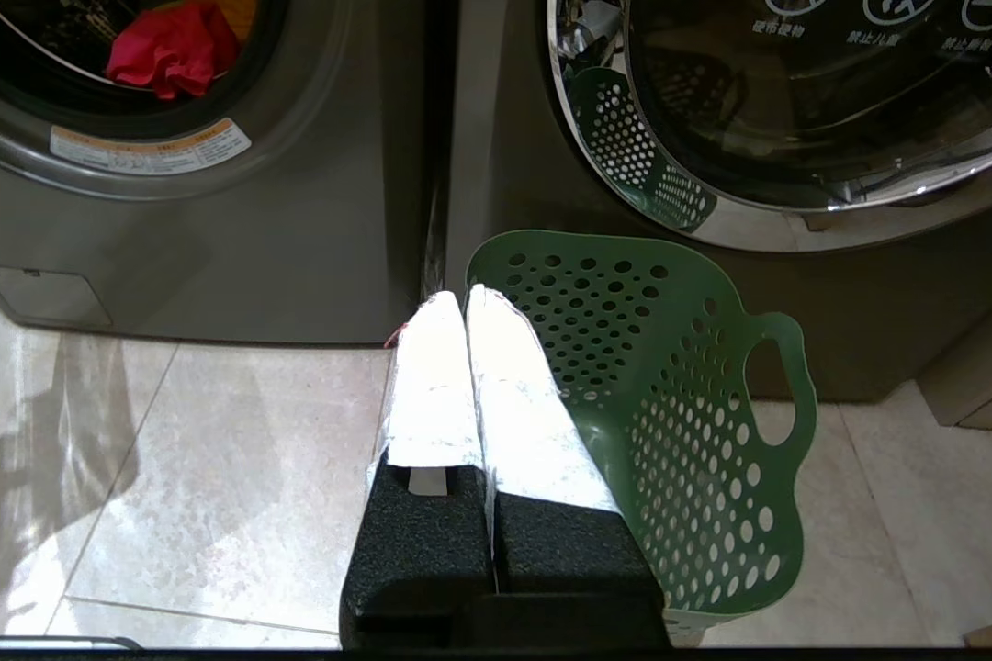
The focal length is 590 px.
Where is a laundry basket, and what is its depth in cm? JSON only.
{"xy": [630, 306], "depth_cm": 68.5}
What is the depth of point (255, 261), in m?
0.778
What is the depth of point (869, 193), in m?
0.567
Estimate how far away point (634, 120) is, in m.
0.549
